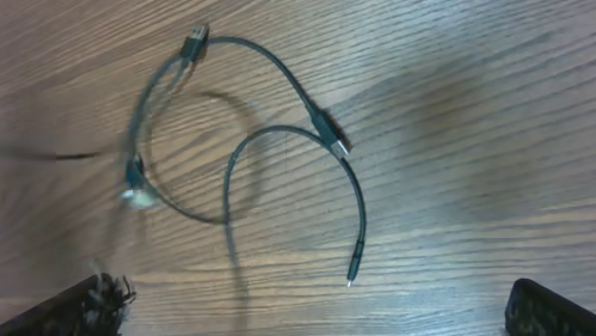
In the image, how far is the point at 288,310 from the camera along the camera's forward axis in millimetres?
364

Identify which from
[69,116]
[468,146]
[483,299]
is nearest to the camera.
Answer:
[468,146]

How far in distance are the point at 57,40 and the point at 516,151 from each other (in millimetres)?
406

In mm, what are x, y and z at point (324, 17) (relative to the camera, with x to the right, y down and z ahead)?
(20, -112, 284)

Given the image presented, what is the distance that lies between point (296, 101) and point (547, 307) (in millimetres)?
251

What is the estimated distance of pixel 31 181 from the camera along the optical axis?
16.71 inches

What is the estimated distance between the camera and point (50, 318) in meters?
0.073

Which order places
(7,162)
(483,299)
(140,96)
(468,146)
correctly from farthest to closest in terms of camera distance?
(7,162), (140,96), (483,299), (468,146)

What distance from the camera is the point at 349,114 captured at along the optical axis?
0.297 m

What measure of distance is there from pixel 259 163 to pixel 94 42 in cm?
18.7

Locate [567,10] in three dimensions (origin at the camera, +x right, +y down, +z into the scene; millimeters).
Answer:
(174, -101, 234)

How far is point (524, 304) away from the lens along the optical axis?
8.5 centimetres

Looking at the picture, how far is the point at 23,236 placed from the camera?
0.451 meters

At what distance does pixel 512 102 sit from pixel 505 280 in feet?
0.451

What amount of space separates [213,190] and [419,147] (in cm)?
18.4

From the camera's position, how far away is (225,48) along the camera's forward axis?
31.6 centimetres

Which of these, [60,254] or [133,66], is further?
[60,254]

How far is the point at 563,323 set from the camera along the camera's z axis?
0.072 metres

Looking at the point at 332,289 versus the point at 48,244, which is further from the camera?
the point at 48,244

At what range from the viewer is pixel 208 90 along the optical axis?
0.330 m

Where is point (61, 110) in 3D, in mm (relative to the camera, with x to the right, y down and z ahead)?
(-229, -56, 387)

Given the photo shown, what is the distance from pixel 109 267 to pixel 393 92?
1.122 feet

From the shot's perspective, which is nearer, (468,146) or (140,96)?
(468,146)
